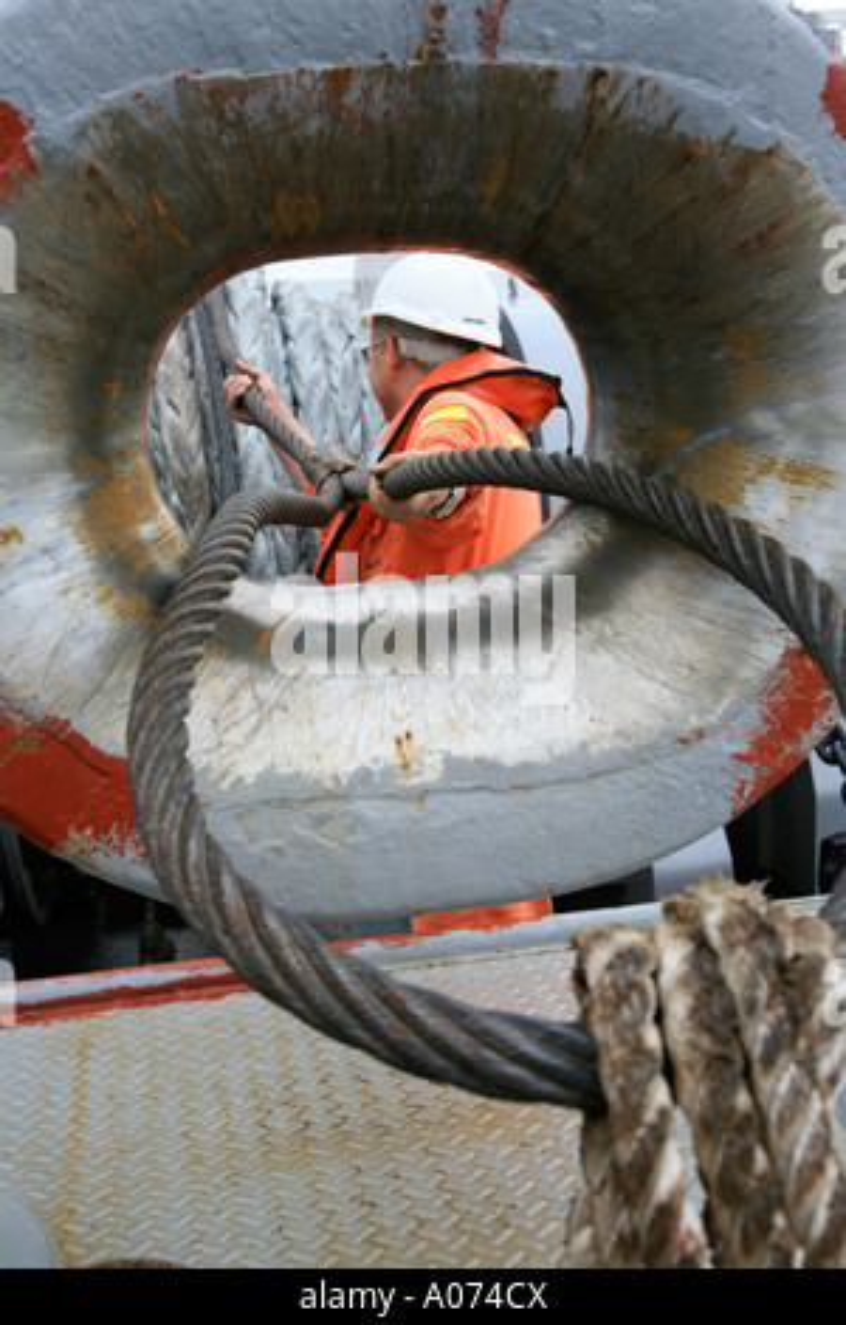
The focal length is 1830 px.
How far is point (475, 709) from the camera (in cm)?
244.5
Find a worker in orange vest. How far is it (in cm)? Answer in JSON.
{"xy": [427, 418], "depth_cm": 346.0}
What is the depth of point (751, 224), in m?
2.29
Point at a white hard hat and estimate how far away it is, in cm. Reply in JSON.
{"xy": [438, 297], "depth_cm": 394.4}
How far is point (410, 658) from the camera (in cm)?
247.6
